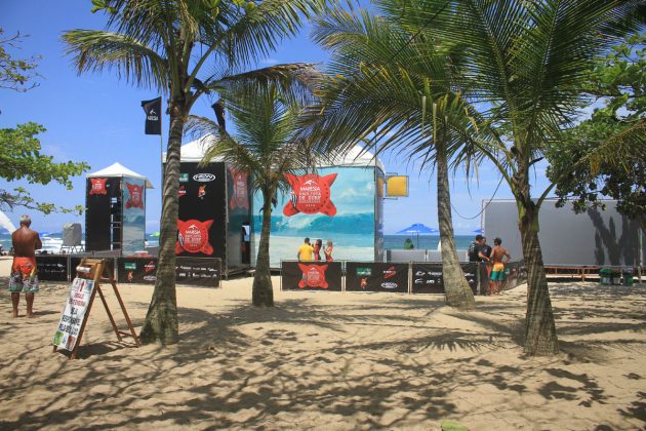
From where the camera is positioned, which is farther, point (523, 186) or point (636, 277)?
point (636, 277)

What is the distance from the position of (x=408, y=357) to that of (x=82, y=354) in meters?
4.09

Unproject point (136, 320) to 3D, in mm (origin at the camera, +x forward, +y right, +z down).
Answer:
(8961, -3253, 1837)

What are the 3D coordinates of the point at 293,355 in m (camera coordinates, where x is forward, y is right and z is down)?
(6.60, -0.38, 1.80)

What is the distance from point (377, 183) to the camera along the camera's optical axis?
19.2m

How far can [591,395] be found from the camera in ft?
16.1

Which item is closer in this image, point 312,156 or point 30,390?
point 30,390

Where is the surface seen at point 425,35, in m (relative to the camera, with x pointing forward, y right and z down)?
(6.54, 1.30, -2.29)

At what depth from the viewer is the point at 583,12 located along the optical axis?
5.33 metres

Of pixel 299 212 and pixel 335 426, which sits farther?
pixel 299 212

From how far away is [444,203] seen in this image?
1109cm

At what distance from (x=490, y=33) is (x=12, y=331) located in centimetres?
777

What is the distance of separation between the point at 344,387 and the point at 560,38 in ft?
14.2

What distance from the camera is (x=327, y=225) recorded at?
19047 millimetres

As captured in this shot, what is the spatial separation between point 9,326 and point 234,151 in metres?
5.15

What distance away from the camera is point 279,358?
644 centimetres

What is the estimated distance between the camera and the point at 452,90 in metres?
6.61

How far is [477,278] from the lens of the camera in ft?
46.4

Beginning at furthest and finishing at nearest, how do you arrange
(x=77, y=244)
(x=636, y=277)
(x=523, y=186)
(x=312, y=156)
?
(x=77, y=244), (x=636, y=277), (x=312, y=156), (x=523, y=186)

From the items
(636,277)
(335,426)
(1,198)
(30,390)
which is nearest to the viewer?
(335,426)

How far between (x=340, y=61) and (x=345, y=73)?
0.93 ft

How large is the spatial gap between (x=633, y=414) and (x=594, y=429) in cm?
58

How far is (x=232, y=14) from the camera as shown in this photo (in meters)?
7.12
